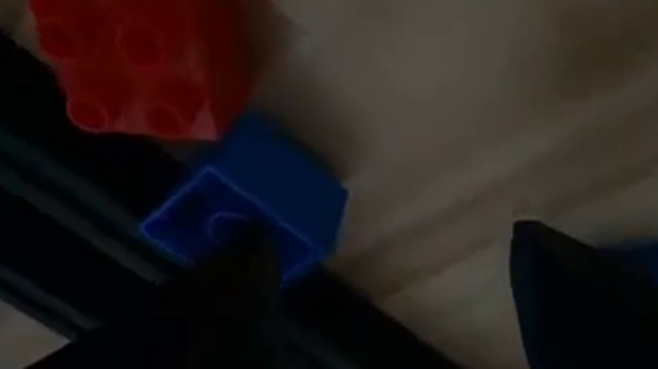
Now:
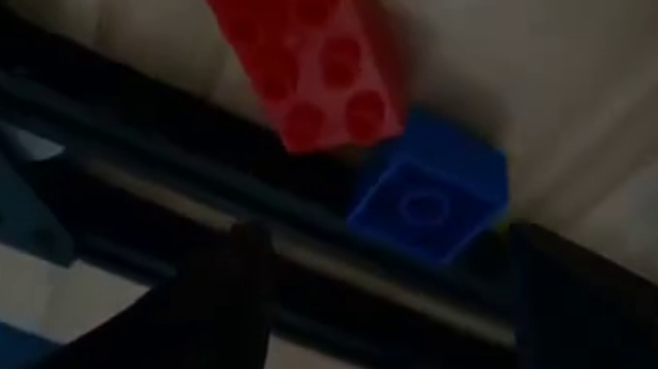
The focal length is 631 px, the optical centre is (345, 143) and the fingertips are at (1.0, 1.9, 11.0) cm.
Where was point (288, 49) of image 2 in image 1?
out of view
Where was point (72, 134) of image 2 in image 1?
out of view
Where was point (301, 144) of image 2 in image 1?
[88, 121]
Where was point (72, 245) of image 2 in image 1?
out of view
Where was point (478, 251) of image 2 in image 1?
[297, 291]
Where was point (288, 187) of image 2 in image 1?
[75, 167]
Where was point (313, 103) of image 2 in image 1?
[109, 75]
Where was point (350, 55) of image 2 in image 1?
[163, 28]
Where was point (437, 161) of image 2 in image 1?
[254, 184]
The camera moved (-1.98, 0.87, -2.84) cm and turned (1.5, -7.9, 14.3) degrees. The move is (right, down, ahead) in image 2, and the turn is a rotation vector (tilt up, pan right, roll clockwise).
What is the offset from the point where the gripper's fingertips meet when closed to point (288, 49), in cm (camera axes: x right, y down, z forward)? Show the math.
Match in image 1: out of view, so can't triangulate
Depth by eye ~ 13.3 cm
Right of the camera = (x - centre x) * depth / focal length = (288 - 345) * 13.3 / 631 = -1.2 cm
Down from the camera = (y - centre y) * depth / focal length = (49 - 143) * 13.3 / 631 = -2.0 cm
Offset = (right, down, depth) - fingertips = (-1.2, -2.0, 13.3) - (1.0, 1.9, 11.0) = (-2.2, -3.9, 2.3) cm
Between the fingers? no
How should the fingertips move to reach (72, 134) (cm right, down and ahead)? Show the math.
Match in image 1: out of view, so can't triangulate
Depth by eye ~ 16.3 cm
Right of the camera = (x - centre x) * depth / focal length = (72 - 345) * 16.3 / 631 = -7.1 cm
Down from the camera = (y - centre y) * depth / focal length = (134 - 143) * 16.3 / 631 = -0.2 cm
Offset = (right, down, depth) - fingertips = (-7.1, -0.2, 16.3) - (1.0, 1.9, 11.0) = (-8.1, -2.1, 5.3) cm
Between the fingers? no
